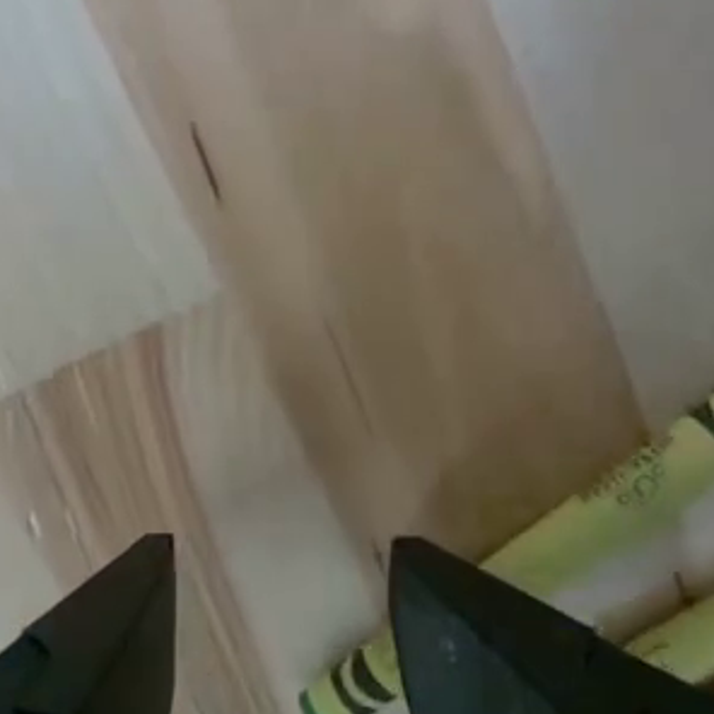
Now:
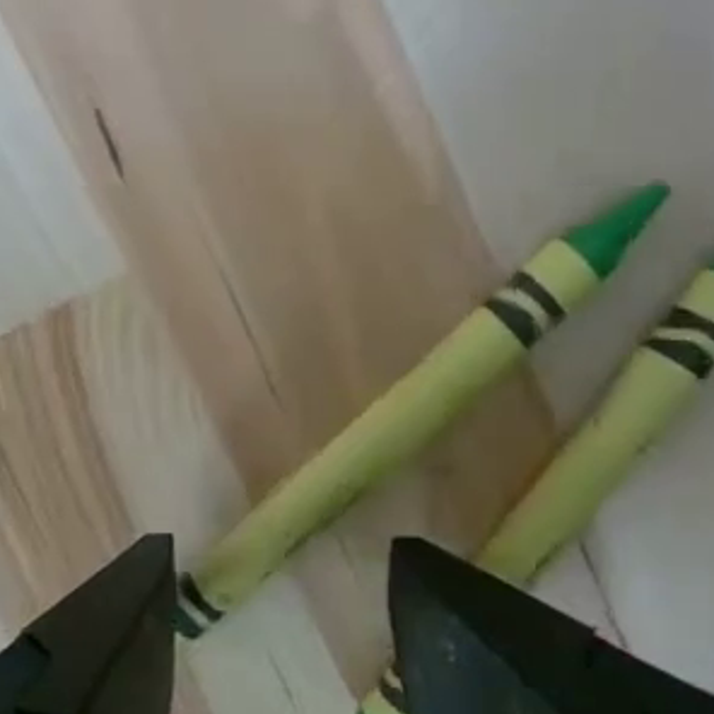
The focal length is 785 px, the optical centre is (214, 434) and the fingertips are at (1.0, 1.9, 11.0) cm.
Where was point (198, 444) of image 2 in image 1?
[285, 463]
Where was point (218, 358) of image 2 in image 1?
[308, 379]
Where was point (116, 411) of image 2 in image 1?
[204, 430]
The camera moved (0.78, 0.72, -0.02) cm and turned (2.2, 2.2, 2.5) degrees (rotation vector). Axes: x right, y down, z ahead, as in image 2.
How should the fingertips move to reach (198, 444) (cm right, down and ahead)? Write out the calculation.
Match in image 1: (285, 463)
Lens distortion: small
Without the rotation = (285, 463) rotated by (-2.2, -2.2, -2.5) degrees = (257, 491)
Disparity in x = 257 - 198 = 59 px
Pixels from centre = 257 - 214 = 43 px
Depth = (focal length × move right - pixels from centre × move ahead) / disparity = (785 × 0.78 - 43 × (-0.02)) / 59 = (612.3 - (-0.86)) / 59 = 613.16 / 59 = 10.4 cm
Right of the camera = (x - centre x) × depth / focal length = (198 - 214) × 10.4 / 785 = -0.2 cm
Down from the camera = (y - centre y) × depth / focal length = (444 - 434) × 10.4 / 785 = 0.1 cm
From the fingertips = (right, down, depth) - fingertips = (-0.2, 0.1, 10.4) - (1.0, 1.9, 11.0) = (-1.2, -1.8, -0.6) cm
Would closing now pinch that exact spot? no
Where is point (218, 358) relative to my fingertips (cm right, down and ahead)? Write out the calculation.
Match in image 1: (308, 379)
Lens distortion: small
Without the rotation = (308, 379) rotated by (-2.2, -2.2, -2.5) degrees = (276, 406)
Disparity in x = 276 - 218 = 58 px
Pixels from centre = 276 - 214 = 62 px
Depth = (focal length × move right - pixels from centre × move ahead) / disparity = (785 × 0.78 - 62 × (-0.02)) / 58 = (612.3 - (-1.24)) / 58 = 613.54 / 58 = 10.6 cm
Right of the camera = (x - centre x) × depth / focal length = (218 - 214) × 10.6 / 785 = 0.1 cm
Down from the camera = (y - centre y) × depth / focal length = (358 - 434) × 10.6 / 785 = -1.0 cm
From the fingertips = (right, down, depth) - fingertips = (0.1, -1.0, 10.6) - (1.0, 1.9, 11.0) = (-0.9, -2.9, -0.4) cm
Would closing now pinch that exact spot? no
